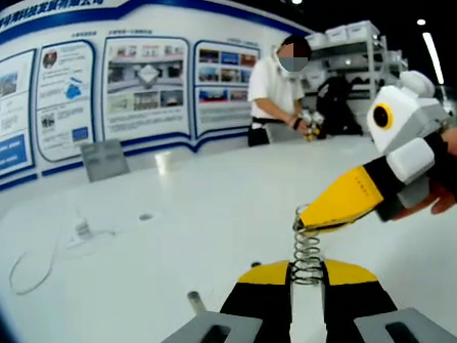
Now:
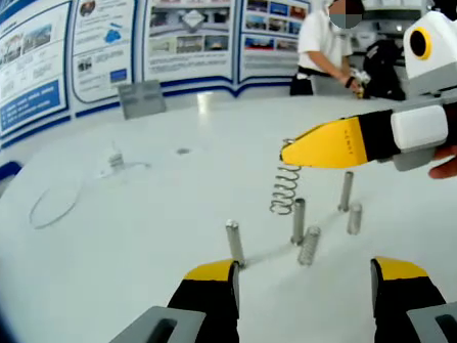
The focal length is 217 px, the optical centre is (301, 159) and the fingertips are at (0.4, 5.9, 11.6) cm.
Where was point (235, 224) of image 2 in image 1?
[195, 294]
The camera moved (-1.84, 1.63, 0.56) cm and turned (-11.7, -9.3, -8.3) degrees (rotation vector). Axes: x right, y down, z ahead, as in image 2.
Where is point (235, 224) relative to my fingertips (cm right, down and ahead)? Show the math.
Match in image 1: (195, 294)
Lens distortion: too large to triangulate
Depth by eye: about 17.7 cm
Right of the camera: about -5.7 cm
Down from the camera: about 5.7 cm
Offset = (right, down, depth) - fingertips = (-5.7, 5.7, 17.7) - (0.4, 5.9, 11.6) = (-6.1, -0.2, 6.1) cm
Is that point where the fingertips would close? no
